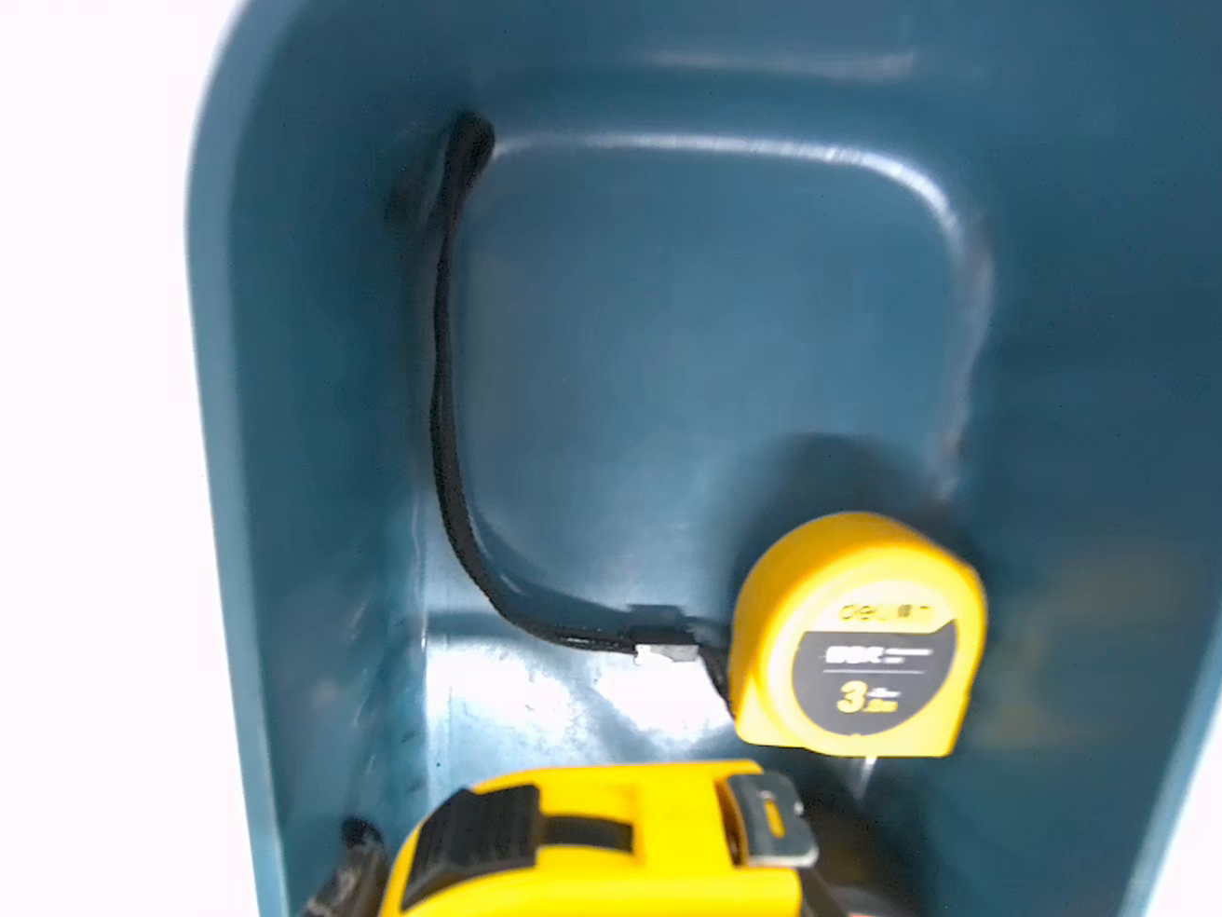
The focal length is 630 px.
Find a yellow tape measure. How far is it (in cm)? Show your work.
Pixel: (857, 640)
Edge pixels: (839, 755), (877, 515)
Apparent size = √((877 − 839)² + (755 − 515)²) = 243 px
True size ≈ 5.3 cm
Depth = focal length × true size ÷ apparent size = 630 × 5.3 ÷ 243 = 13.7 cm
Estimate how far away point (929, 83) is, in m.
0.12
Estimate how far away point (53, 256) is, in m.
0.14
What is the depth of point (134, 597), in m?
0.16
